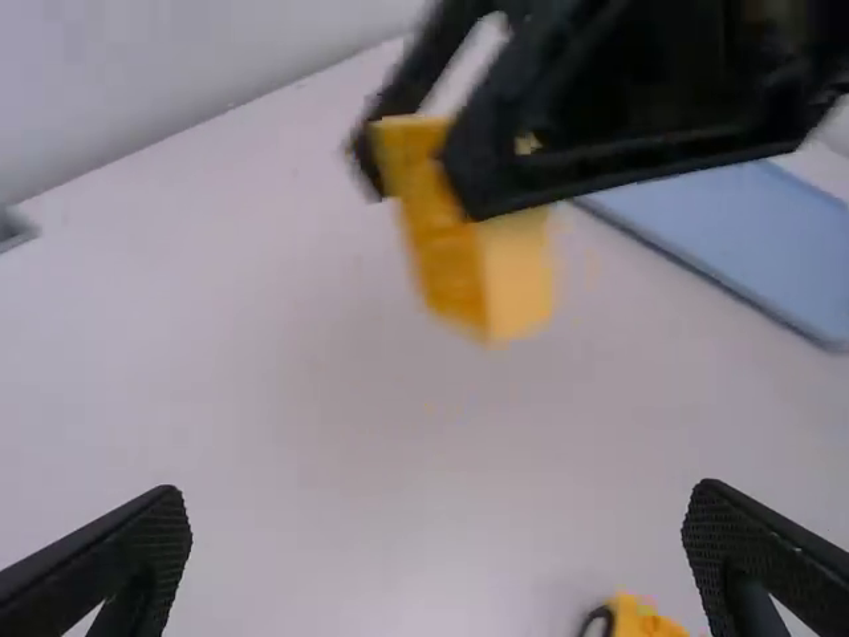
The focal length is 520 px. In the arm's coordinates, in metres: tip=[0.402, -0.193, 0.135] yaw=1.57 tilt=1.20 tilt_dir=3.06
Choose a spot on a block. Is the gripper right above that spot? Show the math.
Block: at (511, 272)
Where the gripper would land: below the picture
Error right in the picture: about 0.010 m
Error up in the picture: about 0.038 m
Picture right, in the arm's axes = (cos(yaw), sin(yaw)) = (cos(1.57), sin(1.57)) = (0.001, 1.000)
Picture up, in the arm's axes = (-sin(yaw), cos(yaw)) = (-1.000, 0.001)
Move = error right * picture right + error up * picture up = 0.010 * (0.001, 1.000) + 0.038 * (-1.000, 0.001) = (-0.038, 0.010) m
Target = tip + move = (0.402, -0.193) + (-0.038, 0.010) = (0.364, -0.183) m
Distance to move = sqrt((-0.038)^2 + 0.010^2) = 0.039 m
Lined up (within 0.02 m)? 0.039 >= 0.02, so no
